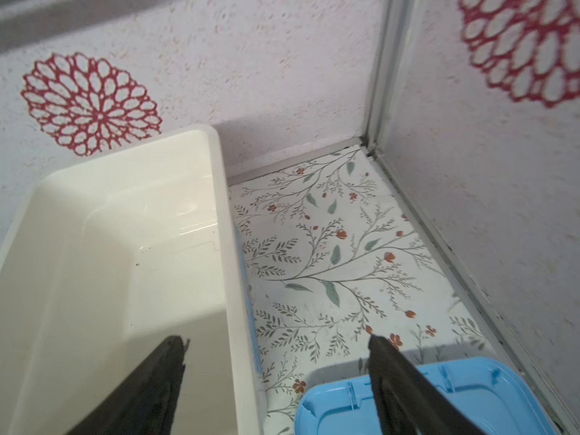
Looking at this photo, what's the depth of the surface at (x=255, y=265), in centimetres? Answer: Estimated at 38.1 centimetres.
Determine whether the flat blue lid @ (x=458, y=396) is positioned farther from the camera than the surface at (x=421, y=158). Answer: nope
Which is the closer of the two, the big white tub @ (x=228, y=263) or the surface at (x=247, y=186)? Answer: The big white tub @ (x=228, y=263) is the nearer one.
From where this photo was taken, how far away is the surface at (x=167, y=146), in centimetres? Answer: Around 29.8 centimetres.
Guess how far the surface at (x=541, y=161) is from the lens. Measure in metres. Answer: I'd estimate 0.256 metres.
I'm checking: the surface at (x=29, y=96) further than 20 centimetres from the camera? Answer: yep
